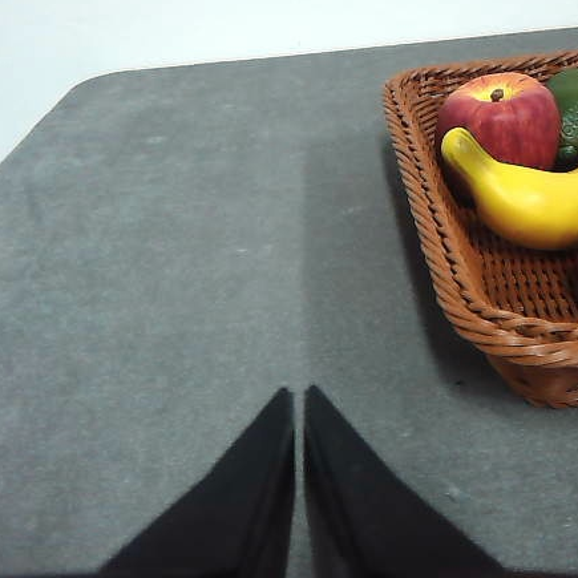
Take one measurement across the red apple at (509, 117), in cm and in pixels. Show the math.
True span ≈ 6.5 cm
Edges: (442, 107), (560, 125)
Apparent span = √((560 − 442)² + (125 − 107)²) = 119 px
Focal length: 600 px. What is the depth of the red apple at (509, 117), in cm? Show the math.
Depth = focal length × true span / apparent span = 600 × 6.5 / 119 = 32.8 cm
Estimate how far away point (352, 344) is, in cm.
29.7
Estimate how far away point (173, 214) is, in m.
0.418
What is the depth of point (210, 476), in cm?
8.8
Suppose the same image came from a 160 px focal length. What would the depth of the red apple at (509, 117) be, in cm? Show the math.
Depth = focal length × true span / apparent span = 160 × 6.5 / 119 = 8.7 cm
